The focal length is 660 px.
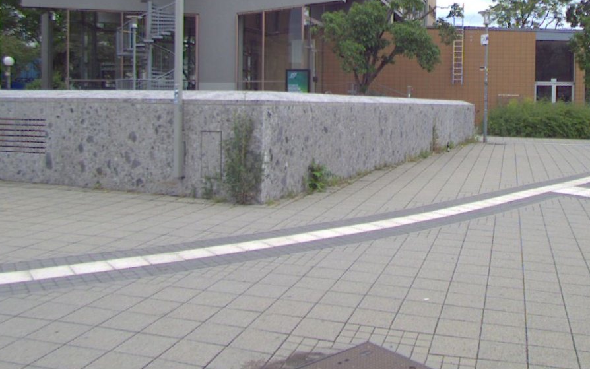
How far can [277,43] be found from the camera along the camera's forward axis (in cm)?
3608

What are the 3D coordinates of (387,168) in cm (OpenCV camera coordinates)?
(181, -29, 1257)

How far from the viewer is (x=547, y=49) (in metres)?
38.1

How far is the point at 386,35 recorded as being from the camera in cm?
3395

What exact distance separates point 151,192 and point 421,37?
69.5 ft

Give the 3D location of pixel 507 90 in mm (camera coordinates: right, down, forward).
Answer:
(11057, -4667, 32948)

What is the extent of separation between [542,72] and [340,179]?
31.2 m

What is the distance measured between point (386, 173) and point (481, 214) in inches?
148

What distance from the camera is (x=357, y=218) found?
772 centimetres

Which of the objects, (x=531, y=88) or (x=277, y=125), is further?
(x=531, y=88)

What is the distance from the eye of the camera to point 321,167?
10046 mm

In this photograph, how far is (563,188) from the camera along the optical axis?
1035 centimetres

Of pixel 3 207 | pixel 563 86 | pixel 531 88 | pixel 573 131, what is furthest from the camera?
pixel 563 86

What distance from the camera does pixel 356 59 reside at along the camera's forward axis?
96.0ft

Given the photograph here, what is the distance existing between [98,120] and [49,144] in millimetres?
992

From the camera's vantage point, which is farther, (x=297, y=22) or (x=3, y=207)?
(x=297, y=22)

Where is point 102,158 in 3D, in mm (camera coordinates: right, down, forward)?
(-2737, -386, 9807)

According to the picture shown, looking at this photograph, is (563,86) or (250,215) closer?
(250,215)

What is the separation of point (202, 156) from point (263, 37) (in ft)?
78.6

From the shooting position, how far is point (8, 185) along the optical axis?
1017 cm

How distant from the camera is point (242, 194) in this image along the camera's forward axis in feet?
28.7

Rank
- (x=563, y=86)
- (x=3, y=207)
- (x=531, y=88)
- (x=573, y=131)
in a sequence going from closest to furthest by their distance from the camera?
(x=3, y=207) < (x=573, y=131) < (x=531, y=88) < (x=563, y=86)

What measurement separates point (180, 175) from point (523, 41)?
2778 centimetres
